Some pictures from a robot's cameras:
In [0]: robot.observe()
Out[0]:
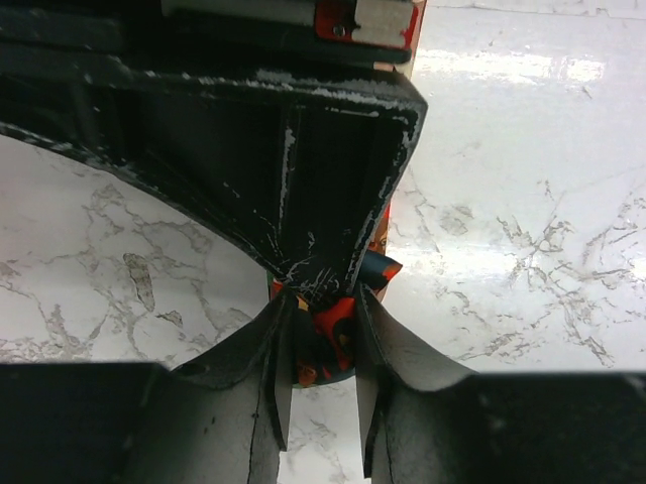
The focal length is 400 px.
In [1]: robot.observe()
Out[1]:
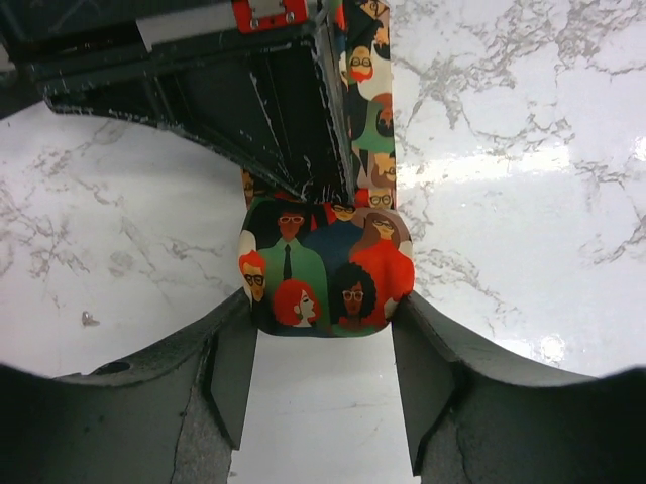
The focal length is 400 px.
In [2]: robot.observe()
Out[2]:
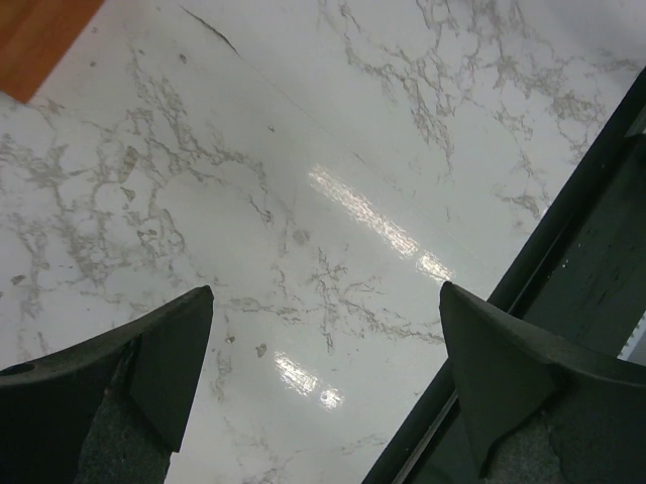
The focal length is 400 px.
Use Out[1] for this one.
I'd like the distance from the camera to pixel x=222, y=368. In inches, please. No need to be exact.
Estimated at 4 inches.
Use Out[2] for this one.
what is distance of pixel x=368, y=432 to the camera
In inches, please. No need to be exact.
About 13 inches.
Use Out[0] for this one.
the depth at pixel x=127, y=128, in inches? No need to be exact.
Maybe 3 inches.
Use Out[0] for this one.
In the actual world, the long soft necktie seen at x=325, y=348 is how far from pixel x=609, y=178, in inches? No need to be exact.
I'd say 5 inches.
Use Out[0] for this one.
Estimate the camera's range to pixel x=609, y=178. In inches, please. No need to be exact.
Close to 6 inches.
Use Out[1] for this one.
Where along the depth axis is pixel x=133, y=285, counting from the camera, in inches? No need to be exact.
I'd say 8 inches.
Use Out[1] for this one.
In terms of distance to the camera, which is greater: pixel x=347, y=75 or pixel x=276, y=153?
Looks like pixel x=347, y=75.
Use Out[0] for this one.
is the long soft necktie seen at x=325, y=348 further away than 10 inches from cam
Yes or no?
no
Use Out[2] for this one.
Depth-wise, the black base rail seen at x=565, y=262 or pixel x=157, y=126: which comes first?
Pixel x=157, y=126, I think.
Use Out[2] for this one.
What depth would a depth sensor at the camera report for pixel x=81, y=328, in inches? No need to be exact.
It's about 11 inches away.
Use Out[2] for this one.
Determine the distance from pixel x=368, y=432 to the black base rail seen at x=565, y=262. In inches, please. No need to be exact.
9 inches or so.
